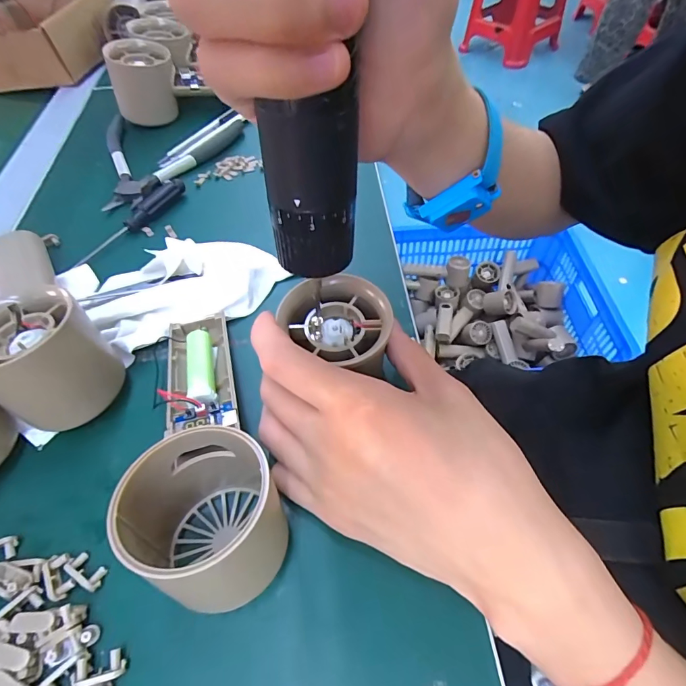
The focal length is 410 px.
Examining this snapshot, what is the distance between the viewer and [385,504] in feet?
0.544

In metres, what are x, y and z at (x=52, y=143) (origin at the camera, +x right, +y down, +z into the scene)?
(-0.286, -0.197, 0.405)

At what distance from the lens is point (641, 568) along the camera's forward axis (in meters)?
0.247

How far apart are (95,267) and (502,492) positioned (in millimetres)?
293

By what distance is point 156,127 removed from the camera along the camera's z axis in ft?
1.345

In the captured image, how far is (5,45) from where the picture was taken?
0.441 meters

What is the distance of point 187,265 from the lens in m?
0.284

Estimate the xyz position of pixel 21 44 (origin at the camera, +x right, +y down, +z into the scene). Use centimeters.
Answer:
(-34.2, -31.8, 43.7)

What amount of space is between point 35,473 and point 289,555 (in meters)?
0.142

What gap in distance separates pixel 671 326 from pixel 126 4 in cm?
61.0

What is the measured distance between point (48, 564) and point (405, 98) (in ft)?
0.818

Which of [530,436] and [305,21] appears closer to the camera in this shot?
[305,21]

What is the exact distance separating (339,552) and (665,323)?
21.8cm

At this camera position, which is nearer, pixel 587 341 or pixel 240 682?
pixel 240 682

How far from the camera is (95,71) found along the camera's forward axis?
1.540ft

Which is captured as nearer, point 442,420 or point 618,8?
point 442,420

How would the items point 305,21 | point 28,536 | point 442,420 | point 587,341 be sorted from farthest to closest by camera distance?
point 587,341 → point 28,536 → point 442,420 → point 305,21

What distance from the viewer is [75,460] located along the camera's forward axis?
0.716 feet

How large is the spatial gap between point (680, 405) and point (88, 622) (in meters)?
0.310

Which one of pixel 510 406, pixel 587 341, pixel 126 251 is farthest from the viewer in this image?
pixel 587 341

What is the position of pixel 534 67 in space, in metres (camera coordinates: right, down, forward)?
(0.886, -1.277, 1.902)

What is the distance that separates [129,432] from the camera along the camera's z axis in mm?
226

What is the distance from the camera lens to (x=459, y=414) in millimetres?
173
